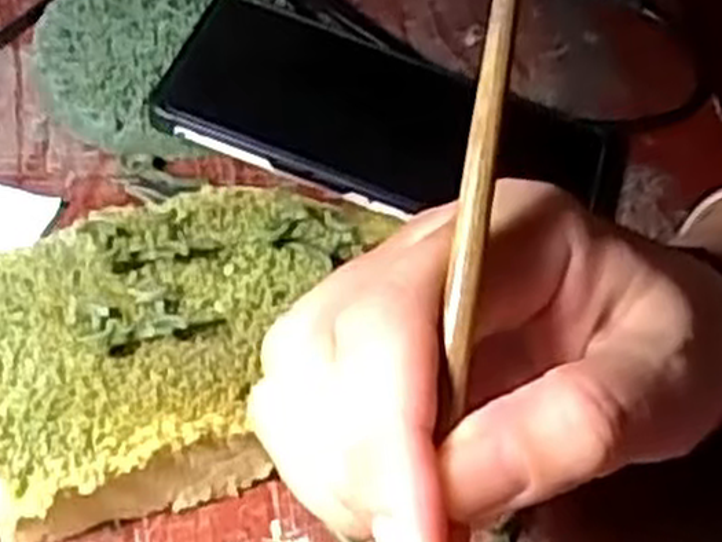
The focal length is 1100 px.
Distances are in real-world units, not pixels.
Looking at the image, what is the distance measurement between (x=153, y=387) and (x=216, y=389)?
1.7 centimetres

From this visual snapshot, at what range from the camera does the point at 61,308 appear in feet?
1.04

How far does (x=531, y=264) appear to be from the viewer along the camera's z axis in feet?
0.72

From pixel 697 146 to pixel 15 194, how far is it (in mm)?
265

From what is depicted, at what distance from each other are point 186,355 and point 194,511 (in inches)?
1.89

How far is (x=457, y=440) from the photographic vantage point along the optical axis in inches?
7.73

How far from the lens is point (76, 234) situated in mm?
330

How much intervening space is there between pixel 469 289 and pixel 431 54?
283mm

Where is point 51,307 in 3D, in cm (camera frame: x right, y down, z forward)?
(-8.9, 1.0, 31.8)

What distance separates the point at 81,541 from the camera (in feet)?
1.02

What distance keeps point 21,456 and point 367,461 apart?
13.4 centimetres

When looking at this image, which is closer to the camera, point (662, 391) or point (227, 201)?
point (662, 391)

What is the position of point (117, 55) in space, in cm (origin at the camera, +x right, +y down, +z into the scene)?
(-9.3, -8.2, 41.9)

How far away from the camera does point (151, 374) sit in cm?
30.2

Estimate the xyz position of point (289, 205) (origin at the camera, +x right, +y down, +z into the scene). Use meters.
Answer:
(-0.023, -0.022, 0.360)

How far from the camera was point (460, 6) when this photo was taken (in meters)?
0.49

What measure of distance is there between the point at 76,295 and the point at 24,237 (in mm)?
82

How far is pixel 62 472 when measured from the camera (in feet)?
0.94

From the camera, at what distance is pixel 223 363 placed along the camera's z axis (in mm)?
307
